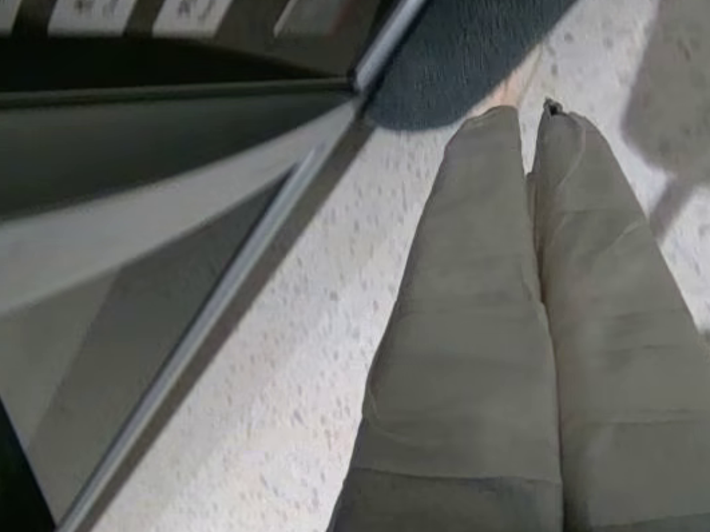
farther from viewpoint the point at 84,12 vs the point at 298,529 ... point at 298,529
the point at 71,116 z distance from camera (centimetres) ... 16.3
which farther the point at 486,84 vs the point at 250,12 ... point at 486,84
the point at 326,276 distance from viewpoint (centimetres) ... 27.6
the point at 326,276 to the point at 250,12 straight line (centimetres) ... 12.0
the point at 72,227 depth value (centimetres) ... 15.7
